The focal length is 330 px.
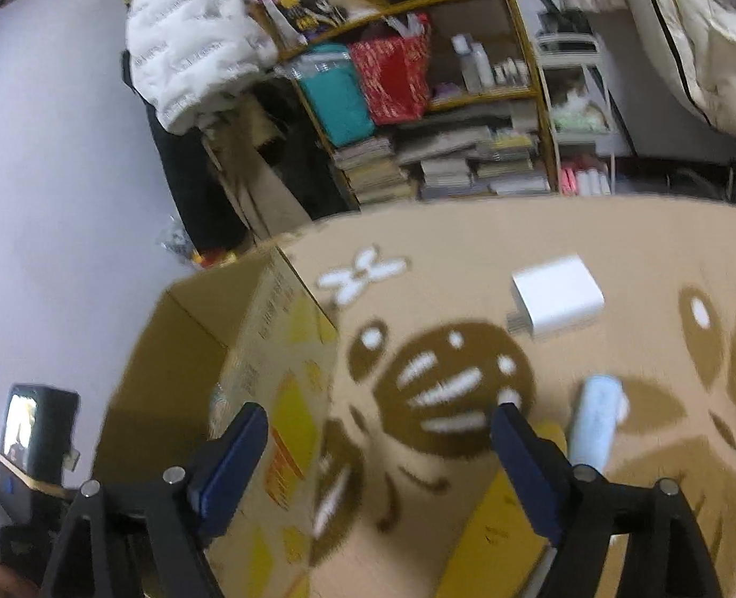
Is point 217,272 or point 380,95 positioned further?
point 380,95

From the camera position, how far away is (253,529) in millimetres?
139

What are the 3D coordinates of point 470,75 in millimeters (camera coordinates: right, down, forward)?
(296, -674, 782)

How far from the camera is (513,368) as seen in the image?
218mm

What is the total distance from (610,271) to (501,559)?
0.809 feet

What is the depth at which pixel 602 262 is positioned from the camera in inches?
9.59

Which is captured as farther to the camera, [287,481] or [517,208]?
[517,208]

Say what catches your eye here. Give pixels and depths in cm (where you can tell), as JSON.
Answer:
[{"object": "box", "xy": [284, 369], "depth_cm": 21.1}, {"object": "hanging white jacket", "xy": [193, 44]}, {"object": "crowded bookshelf", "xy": [433, 98], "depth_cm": 83.9}, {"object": "tan patterned carpet", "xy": [433, 391], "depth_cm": 23.0}, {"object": "light blue tube", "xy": [598, 418], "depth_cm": 14.6}, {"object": "white charger", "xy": [558, 295], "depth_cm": 21.3}]

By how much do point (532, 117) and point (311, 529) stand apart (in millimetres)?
1082

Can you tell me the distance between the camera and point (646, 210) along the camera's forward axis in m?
0.262

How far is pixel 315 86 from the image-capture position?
784 millimetres

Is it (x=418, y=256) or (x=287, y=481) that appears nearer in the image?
(x=287, y=481)

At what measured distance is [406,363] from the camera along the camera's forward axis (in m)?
0.255

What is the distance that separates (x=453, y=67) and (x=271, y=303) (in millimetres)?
1017

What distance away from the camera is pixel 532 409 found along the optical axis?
7.50 inches

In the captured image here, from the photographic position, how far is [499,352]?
0.757ft

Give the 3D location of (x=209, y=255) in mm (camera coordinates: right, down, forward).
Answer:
(-559, -158, 1060)

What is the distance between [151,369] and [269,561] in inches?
7.58
